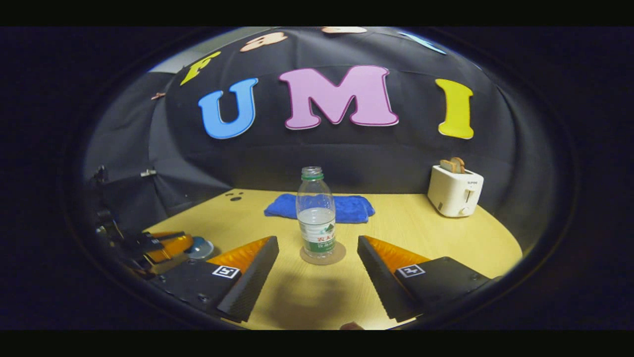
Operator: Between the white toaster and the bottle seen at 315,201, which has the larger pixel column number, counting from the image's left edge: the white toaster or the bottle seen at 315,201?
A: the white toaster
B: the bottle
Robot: A: the white toaster
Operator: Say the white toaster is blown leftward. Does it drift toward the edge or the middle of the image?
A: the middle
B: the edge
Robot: A: the middle
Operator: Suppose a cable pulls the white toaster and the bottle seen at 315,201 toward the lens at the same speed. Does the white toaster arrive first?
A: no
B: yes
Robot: A: no
